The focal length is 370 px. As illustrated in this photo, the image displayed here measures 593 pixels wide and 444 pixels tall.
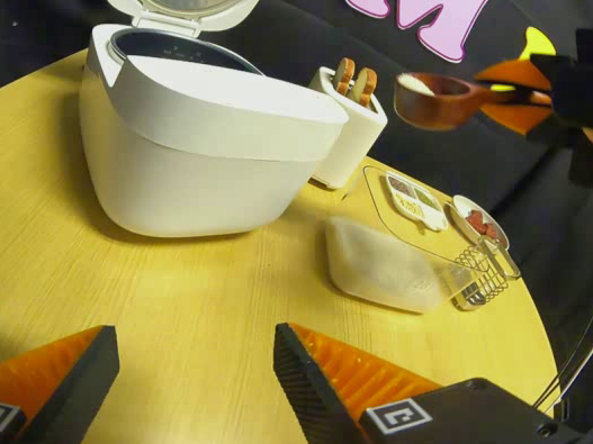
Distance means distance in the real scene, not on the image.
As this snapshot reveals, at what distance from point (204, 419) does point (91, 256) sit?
0.184m

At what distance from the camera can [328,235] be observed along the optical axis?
0.468 meters

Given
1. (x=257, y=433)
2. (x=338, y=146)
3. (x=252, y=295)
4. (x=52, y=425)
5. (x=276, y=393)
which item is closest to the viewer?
(x=52, y=425)

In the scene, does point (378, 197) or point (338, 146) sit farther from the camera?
point (378, 197)

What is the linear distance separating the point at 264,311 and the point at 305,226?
0.578 feet

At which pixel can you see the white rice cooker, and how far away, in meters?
(201, 151), 0.243 meters

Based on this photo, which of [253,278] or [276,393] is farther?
[253,278]

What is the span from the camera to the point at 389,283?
416 millimetres

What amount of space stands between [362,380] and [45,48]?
878mm

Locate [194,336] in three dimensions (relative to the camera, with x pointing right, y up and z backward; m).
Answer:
(-0.078, -0.111, -0.278)

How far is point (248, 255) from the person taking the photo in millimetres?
385

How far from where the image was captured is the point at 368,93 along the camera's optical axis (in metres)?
0.519

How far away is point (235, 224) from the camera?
0.347m

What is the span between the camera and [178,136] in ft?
0.741

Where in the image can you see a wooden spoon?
(440, 98)

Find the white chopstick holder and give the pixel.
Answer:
(352, 121)

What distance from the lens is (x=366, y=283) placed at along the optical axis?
409mm

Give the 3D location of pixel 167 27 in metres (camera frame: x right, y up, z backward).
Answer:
(-0.158, 0.291, -0.386)

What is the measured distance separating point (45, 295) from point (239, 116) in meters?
0.214

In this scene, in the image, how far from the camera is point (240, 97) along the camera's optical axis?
0.234 m
